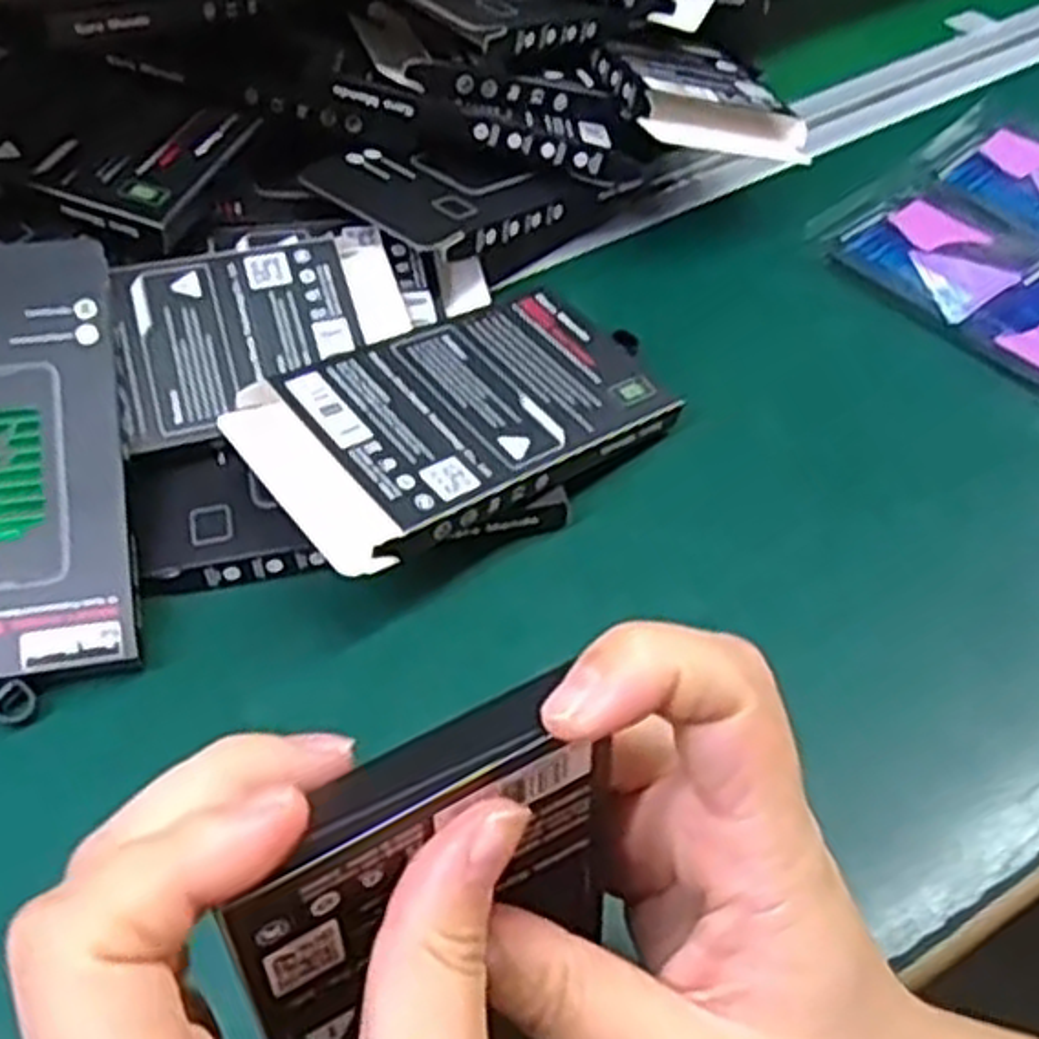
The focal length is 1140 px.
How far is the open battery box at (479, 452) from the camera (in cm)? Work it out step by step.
Opposite edges: (275, 501), (614, 338)
Physical span ≈ 13.2 cm
Span in pixels = √((614 - 275)² + (501 - 338)²) = 376 px
Distance = focal length · physical span / span in pixels = 1140 · 13.2 / 376 = 40.0 cm
